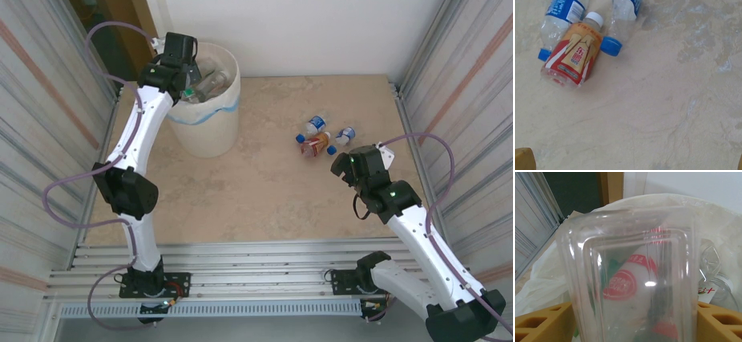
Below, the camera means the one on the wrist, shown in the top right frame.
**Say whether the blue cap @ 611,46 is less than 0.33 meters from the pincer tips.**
Yes.

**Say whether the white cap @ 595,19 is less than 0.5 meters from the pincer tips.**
Yes.

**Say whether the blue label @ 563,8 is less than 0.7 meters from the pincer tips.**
Yes.

